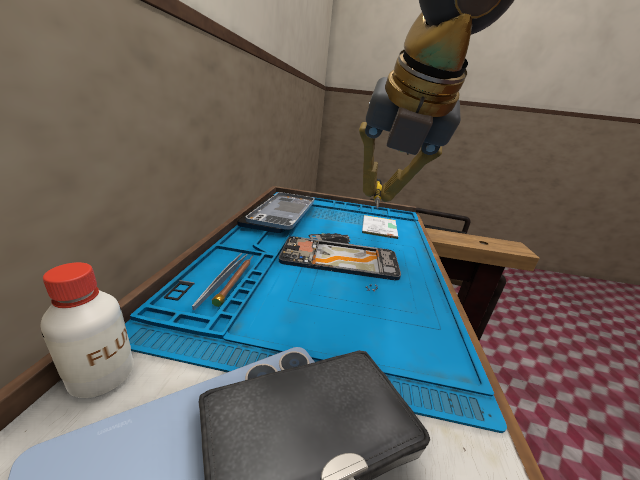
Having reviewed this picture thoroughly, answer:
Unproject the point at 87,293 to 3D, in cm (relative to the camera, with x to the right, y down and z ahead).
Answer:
(-13.6, 3.1, 16.4)

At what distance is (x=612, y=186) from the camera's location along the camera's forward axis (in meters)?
1.84

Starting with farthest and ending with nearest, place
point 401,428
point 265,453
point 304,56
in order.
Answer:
point 304,56, point 401,428, point 265,453

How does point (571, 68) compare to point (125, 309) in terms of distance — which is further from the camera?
point (571, 68)

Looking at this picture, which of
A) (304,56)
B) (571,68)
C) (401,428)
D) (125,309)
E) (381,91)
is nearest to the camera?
(401,428)

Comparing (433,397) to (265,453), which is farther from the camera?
(433,397)

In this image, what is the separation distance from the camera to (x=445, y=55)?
0.21 metres

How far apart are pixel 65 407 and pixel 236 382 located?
4.15 inches

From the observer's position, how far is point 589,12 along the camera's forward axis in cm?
152.2

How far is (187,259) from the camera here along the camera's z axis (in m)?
0.32

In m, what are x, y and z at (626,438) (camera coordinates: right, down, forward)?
(1.087, 0.704, 0.992)

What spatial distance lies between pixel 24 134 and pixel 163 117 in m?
0.21

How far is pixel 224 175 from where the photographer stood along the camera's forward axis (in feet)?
2.24

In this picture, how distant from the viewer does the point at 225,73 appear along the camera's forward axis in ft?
2.01

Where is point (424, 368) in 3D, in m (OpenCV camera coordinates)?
(0.086, 0.105, 0.229)

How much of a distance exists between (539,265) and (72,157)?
2678 millimetres

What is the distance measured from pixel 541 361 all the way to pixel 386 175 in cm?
138.4

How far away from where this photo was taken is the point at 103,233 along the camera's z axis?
376 mm

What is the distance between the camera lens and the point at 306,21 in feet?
3.92

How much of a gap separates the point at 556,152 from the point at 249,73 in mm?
2029

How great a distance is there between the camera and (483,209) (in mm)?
2028

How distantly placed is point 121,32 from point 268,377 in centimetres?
45.0

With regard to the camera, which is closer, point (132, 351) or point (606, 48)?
point (132, 351)
